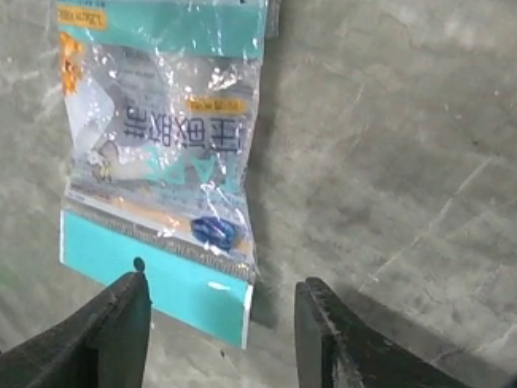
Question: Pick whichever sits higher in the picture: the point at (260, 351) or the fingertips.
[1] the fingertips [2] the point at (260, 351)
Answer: 1

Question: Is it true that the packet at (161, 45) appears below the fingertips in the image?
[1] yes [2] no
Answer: 2

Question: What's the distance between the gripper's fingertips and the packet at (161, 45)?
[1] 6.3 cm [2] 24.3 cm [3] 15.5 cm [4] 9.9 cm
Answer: 1

